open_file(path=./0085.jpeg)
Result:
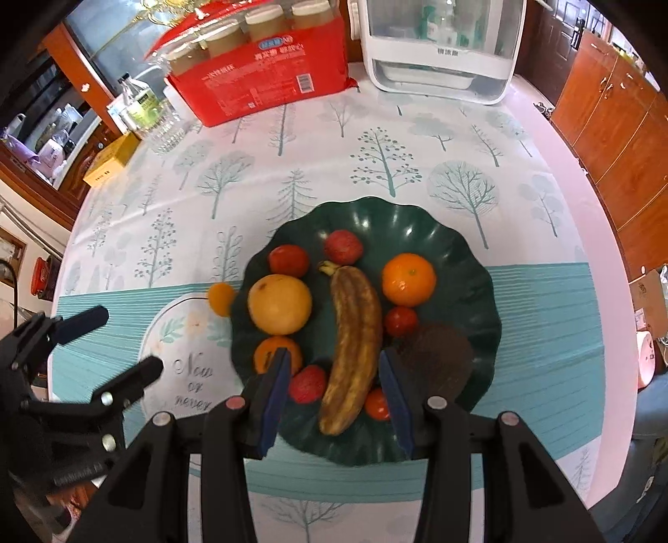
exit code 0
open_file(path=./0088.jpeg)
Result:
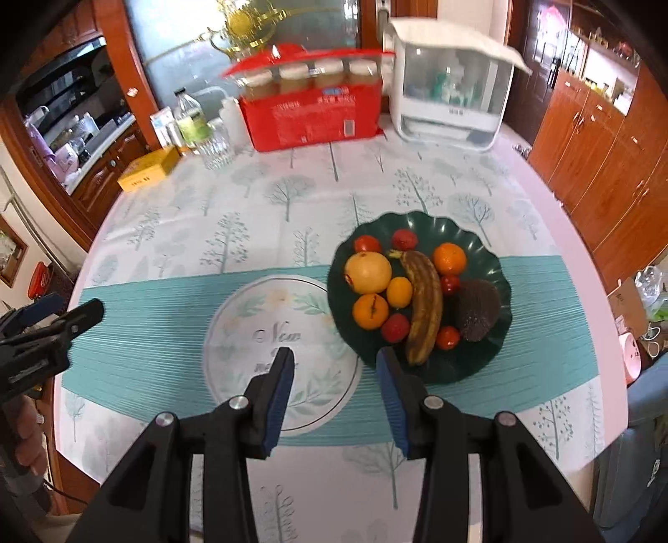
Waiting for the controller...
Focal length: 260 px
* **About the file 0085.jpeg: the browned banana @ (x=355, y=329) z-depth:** 0.189 m
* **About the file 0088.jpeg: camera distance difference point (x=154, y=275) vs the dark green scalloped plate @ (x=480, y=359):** 0.115 m
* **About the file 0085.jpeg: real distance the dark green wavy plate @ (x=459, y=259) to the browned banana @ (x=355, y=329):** 0.120 m
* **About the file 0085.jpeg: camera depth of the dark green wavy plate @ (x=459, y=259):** 0.218 m
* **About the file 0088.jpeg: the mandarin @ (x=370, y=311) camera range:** 0.269 m
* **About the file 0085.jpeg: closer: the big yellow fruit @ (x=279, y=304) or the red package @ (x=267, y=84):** the big yellow fruit
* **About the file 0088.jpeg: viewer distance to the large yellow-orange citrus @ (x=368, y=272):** 0.282 m
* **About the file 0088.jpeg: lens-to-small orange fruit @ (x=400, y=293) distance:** 0.285 m
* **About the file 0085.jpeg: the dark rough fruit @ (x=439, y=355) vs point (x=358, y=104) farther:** point (x=358, y=104)
